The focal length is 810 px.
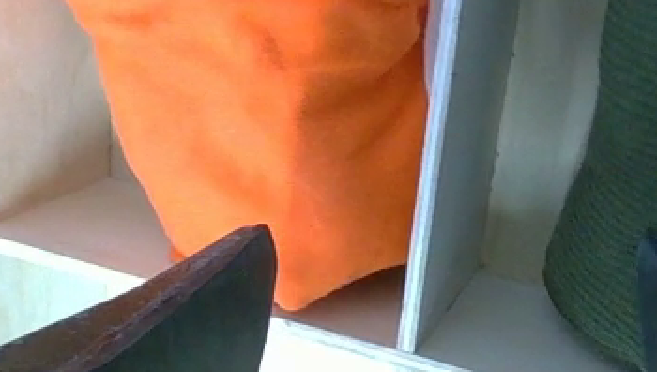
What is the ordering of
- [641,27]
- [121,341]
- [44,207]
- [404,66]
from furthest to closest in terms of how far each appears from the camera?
[44,207]
[404,66]
[641,27]
[121,341]

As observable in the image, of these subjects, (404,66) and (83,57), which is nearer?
(404,66)

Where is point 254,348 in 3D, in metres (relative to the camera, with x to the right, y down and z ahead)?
(-0.012, 0.027, 0.142)

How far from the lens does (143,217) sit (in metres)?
0.21

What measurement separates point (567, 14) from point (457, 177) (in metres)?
0.05

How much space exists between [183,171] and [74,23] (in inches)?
2.35

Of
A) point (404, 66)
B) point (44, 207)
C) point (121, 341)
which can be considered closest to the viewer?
point (121, 341)

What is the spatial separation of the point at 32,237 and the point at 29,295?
34 millimetres

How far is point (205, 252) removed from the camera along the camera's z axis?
13.3cm

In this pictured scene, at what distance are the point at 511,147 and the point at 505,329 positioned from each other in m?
0.04

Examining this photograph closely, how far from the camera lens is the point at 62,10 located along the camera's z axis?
0.21 metres

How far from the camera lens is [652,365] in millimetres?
126

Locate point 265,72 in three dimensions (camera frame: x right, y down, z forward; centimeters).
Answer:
(-1.1, -2.2, 16.2)

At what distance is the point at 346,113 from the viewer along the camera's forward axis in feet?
0.54

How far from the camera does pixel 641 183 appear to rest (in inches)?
5.45

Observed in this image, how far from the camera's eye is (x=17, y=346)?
0.324 ft

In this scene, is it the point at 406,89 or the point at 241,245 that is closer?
the point at 241,245

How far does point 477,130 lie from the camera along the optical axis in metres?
0.17

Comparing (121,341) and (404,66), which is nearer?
(121,341)

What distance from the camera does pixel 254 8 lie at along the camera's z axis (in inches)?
6.35

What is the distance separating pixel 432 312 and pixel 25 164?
10.9cm

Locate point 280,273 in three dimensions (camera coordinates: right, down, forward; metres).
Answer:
(-0.009, 0.018, 0.171)

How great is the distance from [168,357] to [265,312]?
43 mm
